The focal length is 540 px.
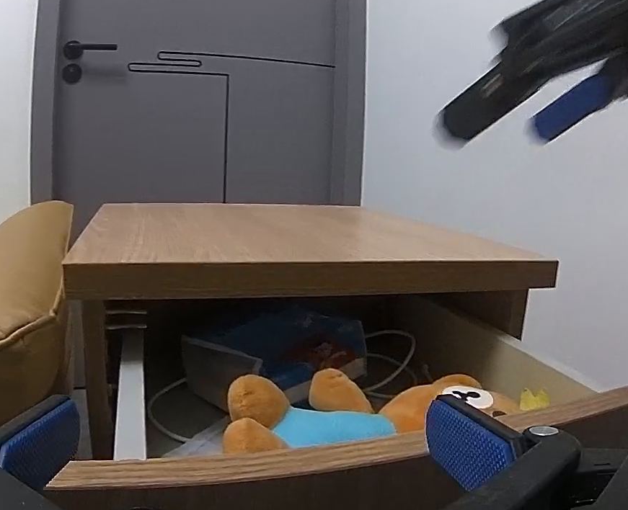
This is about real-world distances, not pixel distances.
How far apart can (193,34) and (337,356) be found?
1201mm

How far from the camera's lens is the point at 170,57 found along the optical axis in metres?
1.368

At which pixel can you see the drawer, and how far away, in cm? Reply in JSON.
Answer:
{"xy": [396, 476], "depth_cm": 18.7}

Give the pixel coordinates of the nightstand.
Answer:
[309, 245]

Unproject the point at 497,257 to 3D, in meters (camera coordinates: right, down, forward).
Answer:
(0.157, 0.002, 0.440)

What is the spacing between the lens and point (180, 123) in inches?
55.78

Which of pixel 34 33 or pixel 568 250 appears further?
pixel 34 33

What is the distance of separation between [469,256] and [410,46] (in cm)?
104.7

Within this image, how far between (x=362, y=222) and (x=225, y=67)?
99.3cm

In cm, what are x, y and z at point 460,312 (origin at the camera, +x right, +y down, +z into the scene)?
(14.3, 5.6, 51.2)

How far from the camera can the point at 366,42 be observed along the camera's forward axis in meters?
1.520

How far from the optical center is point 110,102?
1323mm

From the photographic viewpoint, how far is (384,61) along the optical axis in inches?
56.81

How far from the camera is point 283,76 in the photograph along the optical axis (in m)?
1.514

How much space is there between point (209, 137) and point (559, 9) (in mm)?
1363

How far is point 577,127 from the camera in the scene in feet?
2.832

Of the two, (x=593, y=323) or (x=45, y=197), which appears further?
(x=45, y=197)

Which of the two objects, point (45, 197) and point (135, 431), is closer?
point (135, 431)

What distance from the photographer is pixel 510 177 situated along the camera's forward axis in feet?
3.409
